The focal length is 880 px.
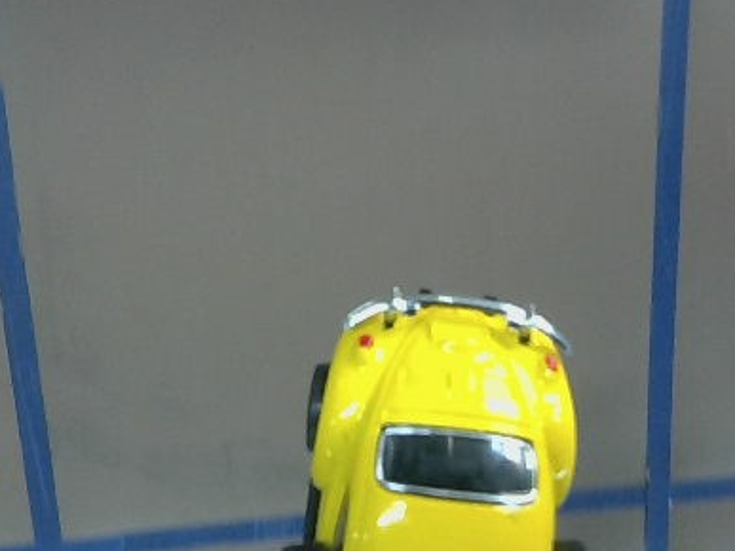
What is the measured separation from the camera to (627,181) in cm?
32.7

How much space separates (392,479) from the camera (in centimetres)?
14.0

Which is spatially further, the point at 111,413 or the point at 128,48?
the point at 111,413

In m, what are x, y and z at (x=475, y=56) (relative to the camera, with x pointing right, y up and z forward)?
(0.038, 0.078, 0.311)

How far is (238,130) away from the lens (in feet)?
1.01

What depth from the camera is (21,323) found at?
1.032ft

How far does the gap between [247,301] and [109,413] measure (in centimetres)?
6.6

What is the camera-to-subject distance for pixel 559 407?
151mm

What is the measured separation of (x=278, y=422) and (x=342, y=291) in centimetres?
5.6

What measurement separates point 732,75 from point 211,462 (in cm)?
24.2

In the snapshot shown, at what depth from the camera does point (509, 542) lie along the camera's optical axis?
0.450ft

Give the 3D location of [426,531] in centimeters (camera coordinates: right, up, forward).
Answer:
(0.9, -4.0, 13.8)

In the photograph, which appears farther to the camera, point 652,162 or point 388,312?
point 652,162

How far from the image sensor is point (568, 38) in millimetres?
313

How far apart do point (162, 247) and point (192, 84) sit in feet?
0.19

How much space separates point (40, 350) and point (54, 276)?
0.03 meters

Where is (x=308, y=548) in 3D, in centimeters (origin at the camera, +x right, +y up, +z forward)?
(-1.0, -4.6, 14.7)

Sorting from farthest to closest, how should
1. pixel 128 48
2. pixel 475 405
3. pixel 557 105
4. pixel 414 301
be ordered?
1. pixel 557 105
2. pixel 128 48
3. pixel 414 301
4. pixel 475 405

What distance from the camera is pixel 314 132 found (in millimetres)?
311

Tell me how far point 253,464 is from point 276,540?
0.03 m

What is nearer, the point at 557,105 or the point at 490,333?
the point at 490,333

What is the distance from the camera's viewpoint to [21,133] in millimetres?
300

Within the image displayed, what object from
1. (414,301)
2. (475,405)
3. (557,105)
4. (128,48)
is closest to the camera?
(475,405)
